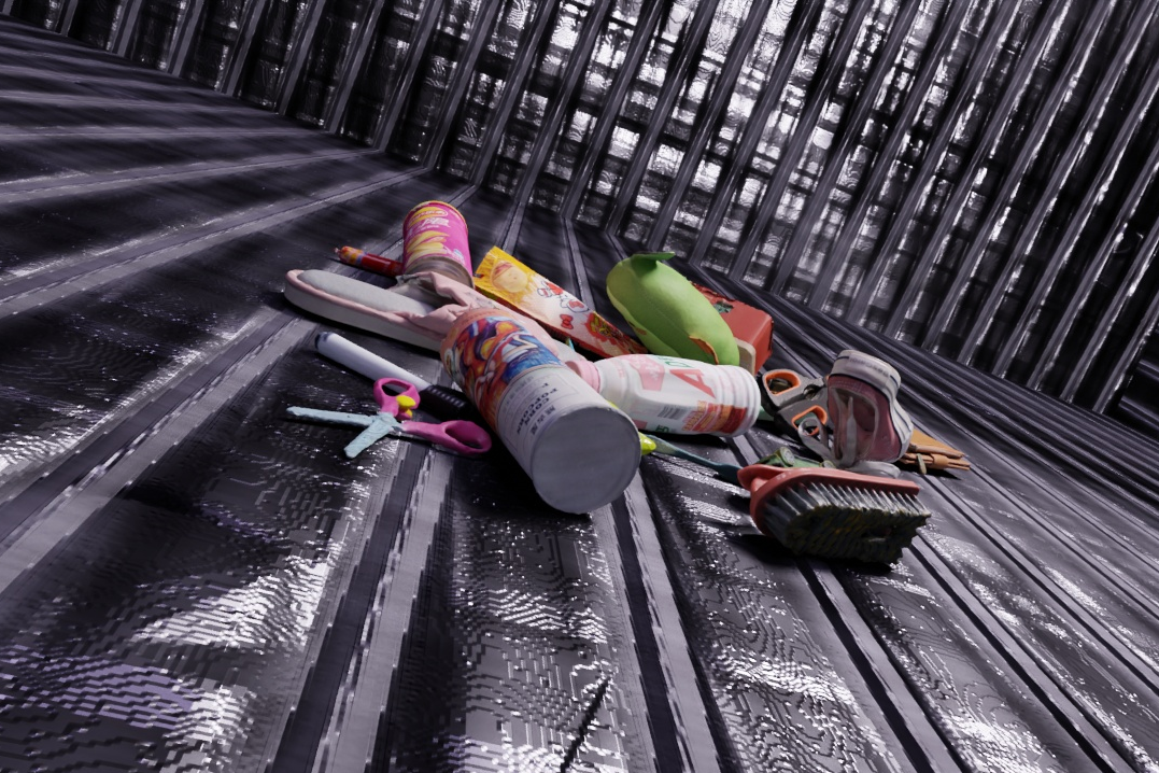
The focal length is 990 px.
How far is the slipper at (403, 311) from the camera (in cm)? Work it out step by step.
Opposite edges: (291, 271), (576, 358)
Physical size across the line of sight ≈ 26.4 cm
Size in pixels = √((576 − 291)² + (358 − 271)²) = 298 px
Depth = focal length × physical size ÷ size in pixels = 990 × 26.4 ÷ 298 = 87.7 cm
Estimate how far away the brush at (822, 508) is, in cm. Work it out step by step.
Opposite edges: (749, 504), (925, 524)
Physical size across the line of sight ≈ 12.8 cm
Size in pixels = √((925 − 749)² + (524 − 504)²) = 177 px
Depth = focal length × physical size ÷ size in pixels = 990 × 12.8 ÷ 177 = 71.6 cm
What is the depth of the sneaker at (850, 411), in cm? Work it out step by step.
Opposite edges: (880, 359), (840, 469)
Physical size across the line of sight ≈ 11.6 cm
Size in pixels = √((880 − 840)² + (469 − 359)²) = 117 px
Depth = focal length × physical size ÷ size in pixels = 990 × 11.6 ÷ 117 = 98.2 cm
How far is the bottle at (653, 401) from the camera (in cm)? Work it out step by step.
Opposite edges: (568, 364), (758, 385)
Physical size across the line of sight ≈ 16.7 cm
Size in pixels = √((758 − 568)² + (385 − 364)²) = 191 px
Depth = focal length × physical size ÷ size in pixels = 990 × 16.7 ÷ 191 = 86.6 cm
